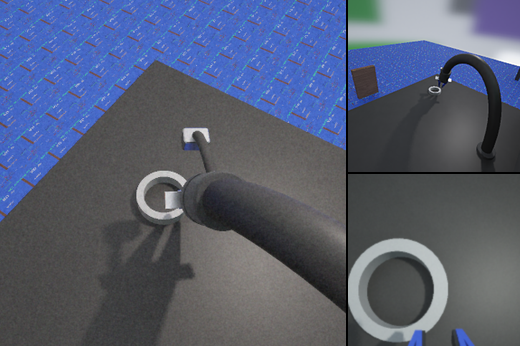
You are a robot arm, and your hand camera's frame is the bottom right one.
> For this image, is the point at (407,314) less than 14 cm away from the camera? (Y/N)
N
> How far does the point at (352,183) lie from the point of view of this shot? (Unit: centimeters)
23.5 cm
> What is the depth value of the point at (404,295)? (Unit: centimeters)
19.7 cm
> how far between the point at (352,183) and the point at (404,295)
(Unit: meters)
0.175 m
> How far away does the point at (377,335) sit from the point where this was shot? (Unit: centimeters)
16.5 cm
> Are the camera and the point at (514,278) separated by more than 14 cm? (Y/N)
Y
